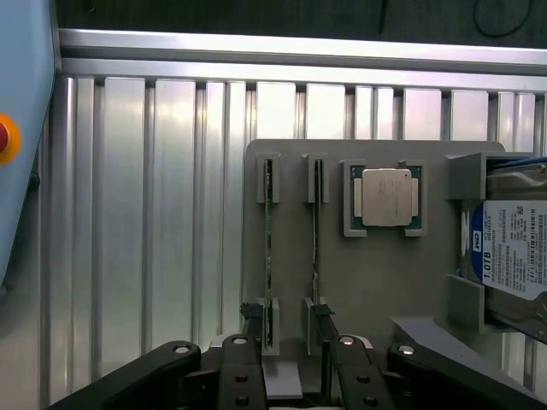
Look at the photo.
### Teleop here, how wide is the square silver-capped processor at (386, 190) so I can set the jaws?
approximately 4 cm

